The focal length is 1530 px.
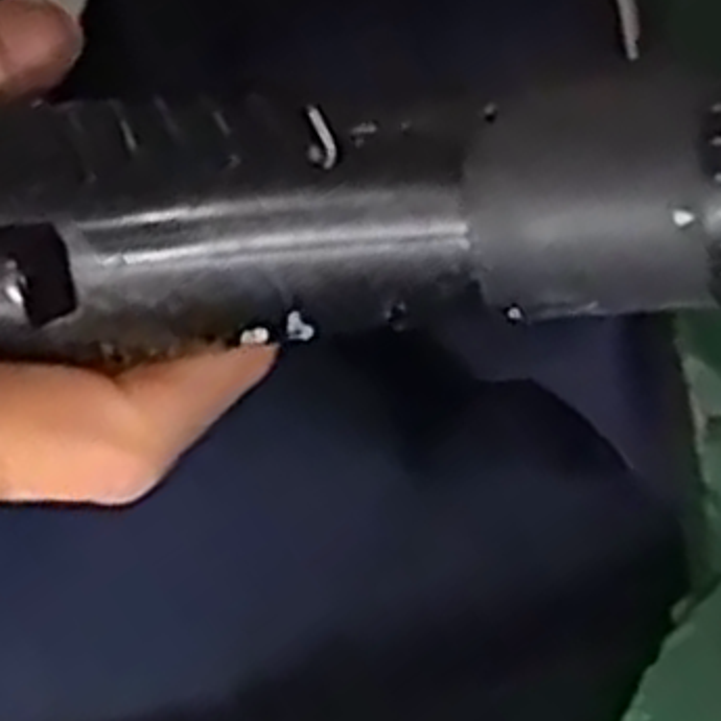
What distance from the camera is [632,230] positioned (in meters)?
0.193

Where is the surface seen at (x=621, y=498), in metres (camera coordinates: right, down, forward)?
(0.066, 0.034, 0.385)

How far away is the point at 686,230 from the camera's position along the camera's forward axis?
0.192 m

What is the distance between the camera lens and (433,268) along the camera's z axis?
0.669ft

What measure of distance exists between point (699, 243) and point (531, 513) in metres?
0.194

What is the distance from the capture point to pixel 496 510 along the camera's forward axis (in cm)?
37.8

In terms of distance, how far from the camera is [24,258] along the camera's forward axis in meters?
0.207

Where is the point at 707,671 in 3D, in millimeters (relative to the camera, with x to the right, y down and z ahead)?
(45, 40, 201)

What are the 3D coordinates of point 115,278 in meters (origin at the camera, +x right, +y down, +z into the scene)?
(-0.033, -0.011, 0.212)

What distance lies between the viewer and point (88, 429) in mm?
220

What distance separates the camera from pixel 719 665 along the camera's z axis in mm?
200

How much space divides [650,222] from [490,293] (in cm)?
2.4

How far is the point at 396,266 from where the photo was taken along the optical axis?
205 mm

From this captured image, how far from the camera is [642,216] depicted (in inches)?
7.55
